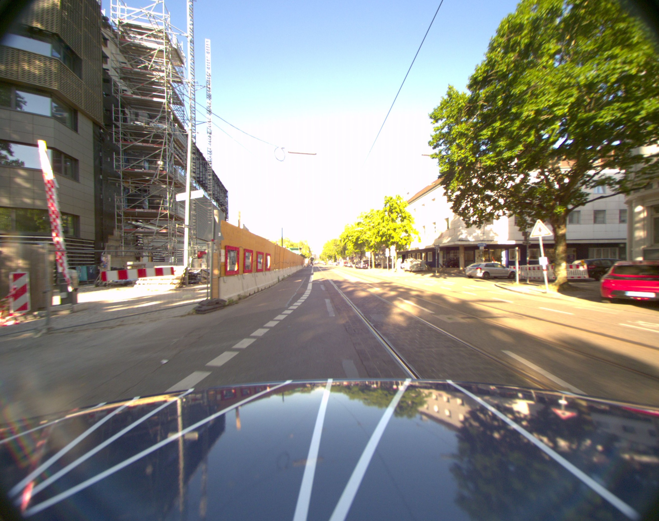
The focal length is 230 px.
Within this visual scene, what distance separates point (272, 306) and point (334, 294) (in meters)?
3.77

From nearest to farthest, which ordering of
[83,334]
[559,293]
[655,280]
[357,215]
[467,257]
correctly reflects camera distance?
[83,334] → [655,280] → [559,293] → [467,257] → [357,215]

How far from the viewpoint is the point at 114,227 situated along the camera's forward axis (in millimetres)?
17522

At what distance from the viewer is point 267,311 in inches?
306

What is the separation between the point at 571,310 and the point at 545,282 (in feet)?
29.1

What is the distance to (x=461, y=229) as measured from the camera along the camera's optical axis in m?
25.6

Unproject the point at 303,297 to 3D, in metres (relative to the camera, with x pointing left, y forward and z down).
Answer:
(1.28, 10.89, 1.61)

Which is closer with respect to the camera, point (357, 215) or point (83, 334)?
point (83, 334)

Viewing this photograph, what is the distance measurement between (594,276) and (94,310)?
2668 cm

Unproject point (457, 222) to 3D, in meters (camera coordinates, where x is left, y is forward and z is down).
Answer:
(-14.45, 26.32, -4.61)

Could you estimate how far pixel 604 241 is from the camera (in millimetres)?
24902

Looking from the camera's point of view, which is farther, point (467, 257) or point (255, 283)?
point (467, 257)

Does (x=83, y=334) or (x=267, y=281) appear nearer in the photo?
(x=83, y=334)

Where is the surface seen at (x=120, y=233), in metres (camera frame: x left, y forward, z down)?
(16.77, 18.49, -2.32)

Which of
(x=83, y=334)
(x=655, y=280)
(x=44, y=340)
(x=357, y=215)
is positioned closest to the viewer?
(x=44, y=340)

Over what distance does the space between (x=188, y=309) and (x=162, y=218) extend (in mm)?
16346

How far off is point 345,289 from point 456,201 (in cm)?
916

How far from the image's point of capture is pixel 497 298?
11.0 m

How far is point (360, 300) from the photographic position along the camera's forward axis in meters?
10.1

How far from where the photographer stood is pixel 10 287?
19.6 ft

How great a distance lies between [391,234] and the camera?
3105 cm

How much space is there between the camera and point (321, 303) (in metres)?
9.24

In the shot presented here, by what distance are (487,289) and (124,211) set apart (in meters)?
25.4
